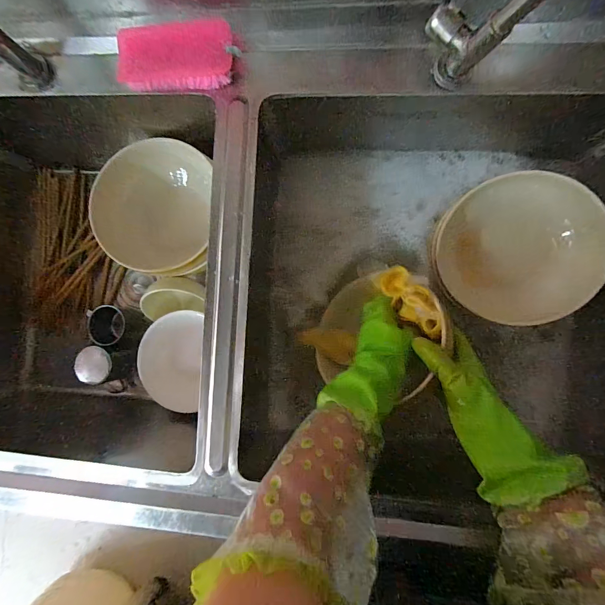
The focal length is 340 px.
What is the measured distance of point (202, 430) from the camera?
0.40 m

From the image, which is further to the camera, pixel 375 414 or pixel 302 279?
pixel 302 279

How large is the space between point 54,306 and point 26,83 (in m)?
0.40

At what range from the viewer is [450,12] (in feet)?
1.03

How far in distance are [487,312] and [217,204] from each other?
45.5cm

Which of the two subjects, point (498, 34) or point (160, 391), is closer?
point (498, 34)

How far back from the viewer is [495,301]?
1.792 ft

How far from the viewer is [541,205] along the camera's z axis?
0.47 m

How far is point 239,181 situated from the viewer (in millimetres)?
395

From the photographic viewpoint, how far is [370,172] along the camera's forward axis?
1.697 ft

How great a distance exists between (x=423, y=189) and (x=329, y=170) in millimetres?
147

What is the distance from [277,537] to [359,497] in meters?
0.10

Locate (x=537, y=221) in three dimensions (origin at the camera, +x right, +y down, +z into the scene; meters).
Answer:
(0.334, -0.115, 0.480)

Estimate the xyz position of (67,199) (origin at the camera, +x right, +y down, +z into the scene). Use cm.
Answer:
(-46.5, -20.4, 66.5)

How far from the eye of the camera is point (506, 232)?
51.4cm

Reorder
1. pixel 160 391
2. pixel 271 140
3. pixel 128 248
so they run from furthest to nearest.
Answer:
pixel 160 391 → pixel 128 248 → pixel 271 140

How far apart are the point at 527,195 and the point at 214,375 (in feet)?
1.62

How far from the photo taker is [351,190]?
52.0cm

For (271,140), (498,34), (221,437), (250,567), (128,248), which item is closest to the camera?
(250,567)

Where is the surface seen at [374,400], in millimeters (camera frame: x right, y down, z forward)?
(78, 107, 367)

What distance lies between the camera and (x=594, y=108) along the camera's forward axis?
0.41 m

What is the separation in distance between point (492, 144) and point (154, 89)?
1.553 feet

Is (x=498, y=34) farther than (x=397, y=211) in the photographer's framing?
No
